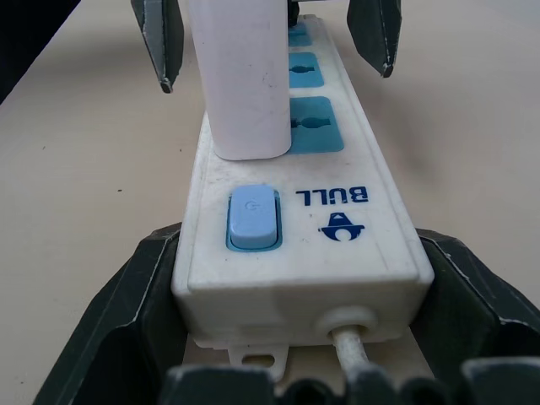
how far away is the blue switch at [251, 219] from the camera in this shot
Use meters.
0.075 meters

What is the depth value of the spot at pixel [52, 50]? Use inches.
9.5 inches

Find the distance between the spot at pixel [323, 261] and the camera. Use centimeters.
7.1 centimeters

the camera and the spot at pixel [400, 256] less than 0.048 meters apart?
no

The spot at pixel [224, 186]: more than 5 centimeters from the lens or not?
yes

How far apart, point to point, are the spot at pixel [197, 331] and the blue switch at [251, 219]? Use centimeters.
2.9 centimeters

